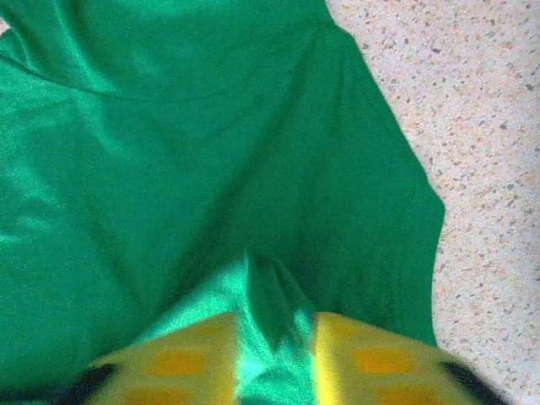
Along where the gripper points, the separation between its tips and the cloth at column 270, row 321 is 3 in.
